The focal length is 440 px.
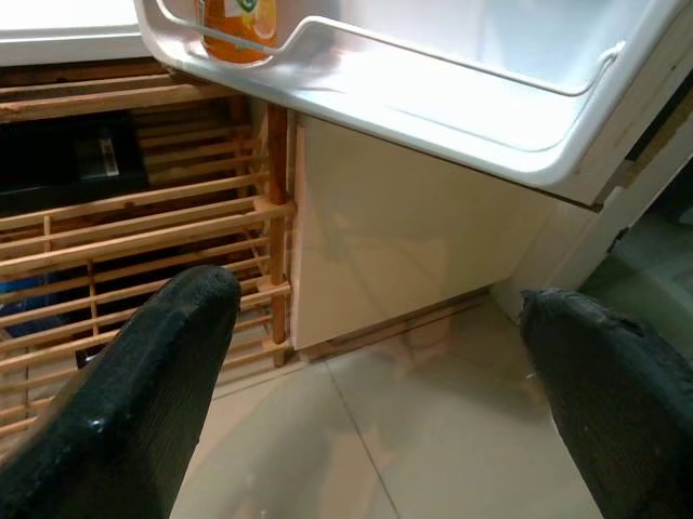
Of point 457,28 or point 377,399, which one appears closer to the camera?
point 457,28

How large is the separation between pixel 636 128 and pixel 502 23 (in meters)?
0.097

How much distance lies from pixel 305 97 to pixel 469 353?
810 mm

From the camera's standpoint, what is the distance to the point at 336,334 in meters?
0.886

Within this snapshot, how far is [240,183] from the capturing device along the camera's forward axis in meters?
0.619

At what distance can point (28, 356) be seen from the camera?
2.059 ft

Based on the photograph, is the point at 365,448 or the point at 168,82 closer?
the point at 168,82

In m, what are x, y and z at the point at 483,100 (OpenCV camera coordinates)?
(0.086, -0.098, 0.276)

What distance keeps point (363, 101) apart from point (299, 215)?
1.092 feet

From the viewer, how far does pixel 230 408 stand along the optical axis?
86.7cm

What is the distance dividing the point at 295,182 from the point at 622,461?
526 millimetres

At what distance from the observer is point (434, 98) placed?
0.280 m

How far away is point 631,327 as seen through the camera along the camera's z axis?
74 millimetres

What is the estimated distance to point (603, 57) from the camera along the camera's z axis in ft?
0.740

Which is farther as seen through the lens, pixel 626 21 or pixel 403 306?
pixel 403 306

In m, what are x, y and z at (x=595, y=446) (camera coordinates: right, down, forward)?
(0.045, 0.034, 0.079)

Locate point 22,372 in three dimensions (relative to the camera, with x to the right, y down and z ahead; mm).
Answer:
(-564, 204, 764)

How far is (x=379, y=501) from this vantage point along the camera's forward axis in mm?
794

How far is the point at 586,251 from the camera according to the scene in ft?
2.872

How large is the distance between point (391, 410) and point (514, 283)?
423 mm

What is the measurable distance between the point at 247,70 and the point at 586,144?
8.78 inches

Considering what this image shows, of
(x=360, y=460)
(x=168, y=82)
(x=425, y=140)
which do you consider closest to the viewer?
(x=425, y=140)

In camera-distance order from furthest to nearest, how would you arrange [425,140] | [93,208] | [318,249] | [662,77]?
[318,249]
[93,208]
[425,140]
[662,77]
